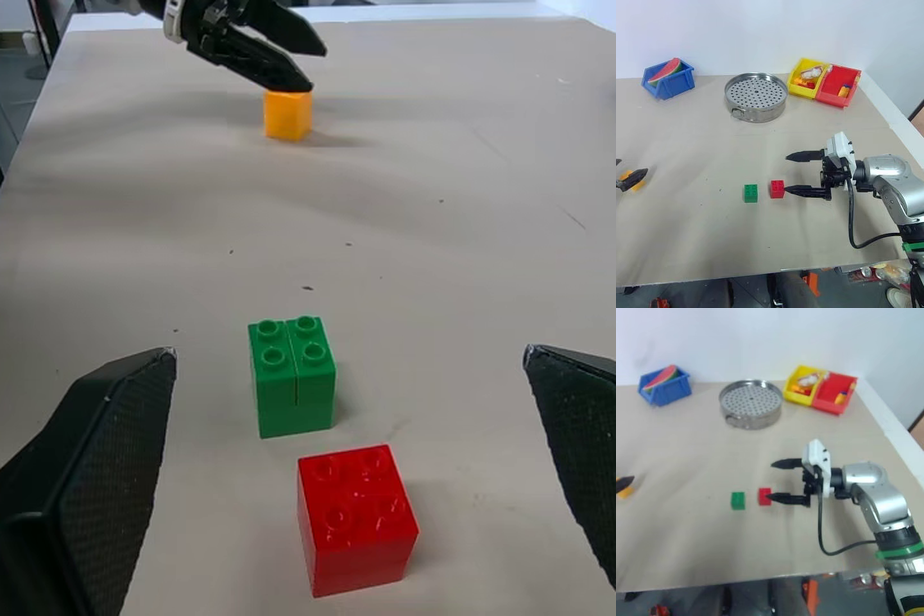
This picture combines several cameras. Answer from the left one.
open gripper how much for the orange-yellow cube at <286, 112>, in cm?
4

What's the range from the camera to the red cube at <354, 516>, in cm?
14

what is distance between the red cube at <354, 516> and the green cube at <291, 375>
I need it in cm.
6

